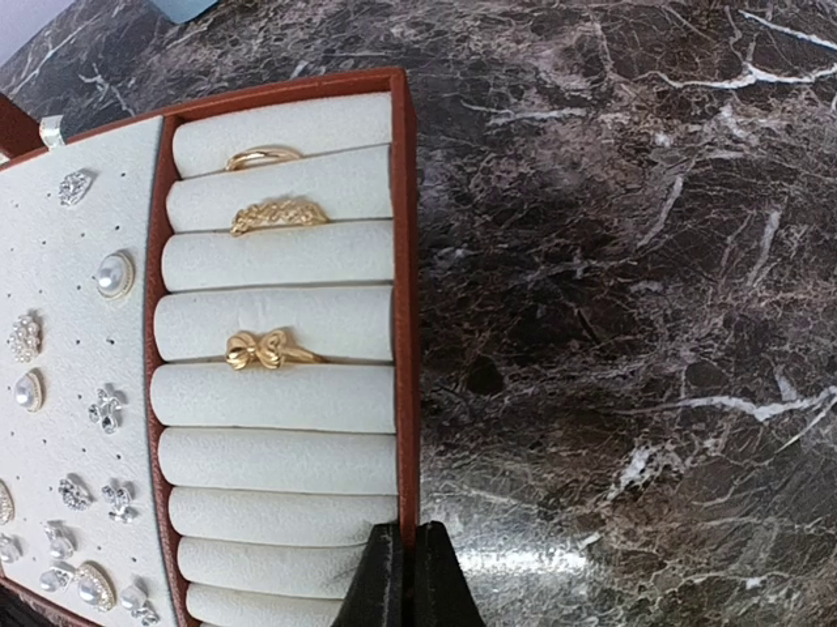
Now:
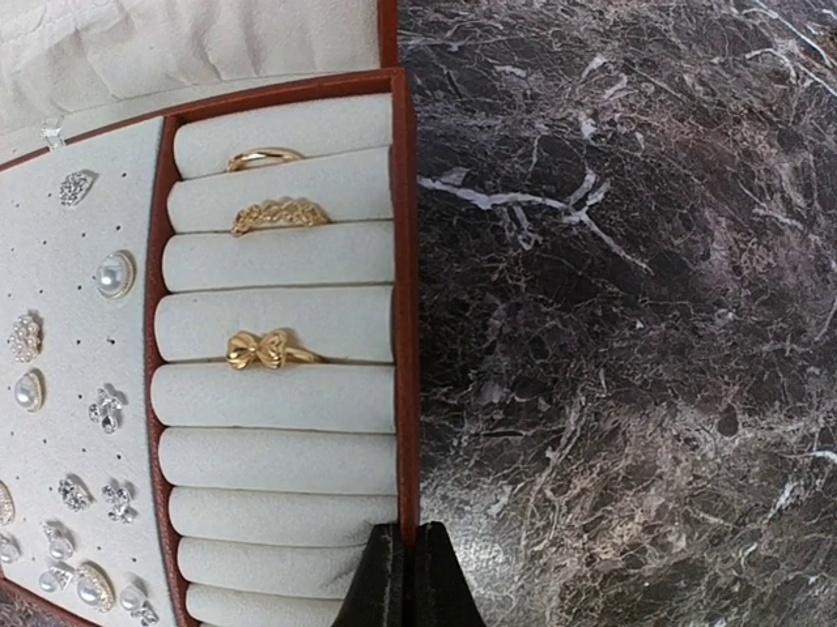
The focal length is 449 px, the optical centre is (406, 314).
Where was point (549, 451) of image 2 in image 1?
hidden
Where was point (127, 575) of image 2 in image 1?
moved
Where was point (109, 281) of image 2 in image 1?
moved
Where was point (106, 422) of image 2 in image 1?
moved
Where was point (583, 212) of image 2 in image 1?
hidden
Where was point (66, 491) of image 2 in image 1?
moved
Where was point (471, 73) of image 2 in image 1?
hidden
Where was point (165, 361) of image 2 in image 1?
moved
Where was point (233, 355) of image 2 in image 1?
moved
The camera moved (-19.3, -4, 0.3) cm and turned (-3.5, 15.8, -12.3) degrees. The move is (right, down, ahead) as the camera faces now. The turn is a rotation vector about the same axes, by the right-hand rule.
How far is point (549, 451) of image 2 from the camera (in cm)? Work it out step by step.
In image 1: hidden, so can't triangulate
Depth by eye ≈ 18.5 cm
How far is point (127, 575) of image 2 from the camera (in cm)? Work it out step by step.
In image 1: it moved, so can't triangulate
Depth by eye ≈ 9.0 cm
